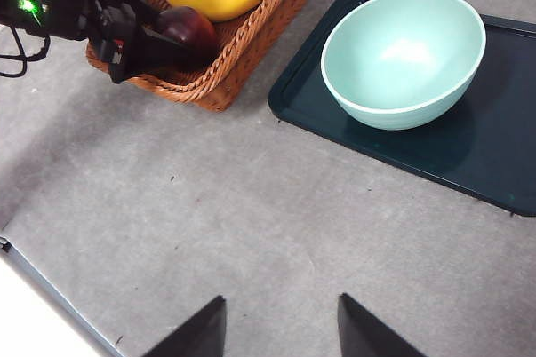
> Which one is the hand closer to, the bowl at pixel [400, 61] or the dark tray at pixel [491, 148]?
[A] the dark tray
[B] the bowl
A
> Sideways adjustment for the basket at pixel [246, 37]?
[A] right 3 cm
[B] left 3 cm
B
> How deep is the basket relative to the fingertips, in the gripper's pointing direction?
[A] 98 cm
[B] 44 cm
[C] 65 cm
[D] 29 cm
D
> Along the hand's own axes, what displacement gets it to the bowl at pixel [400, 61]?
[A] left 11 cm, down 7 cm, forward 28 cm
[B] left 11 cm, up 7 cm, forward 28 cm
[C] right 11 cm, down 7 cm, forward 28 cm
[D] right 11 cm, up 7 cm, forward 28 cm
D
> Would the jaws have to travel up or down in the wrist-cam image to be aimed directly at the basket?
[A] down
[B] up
B
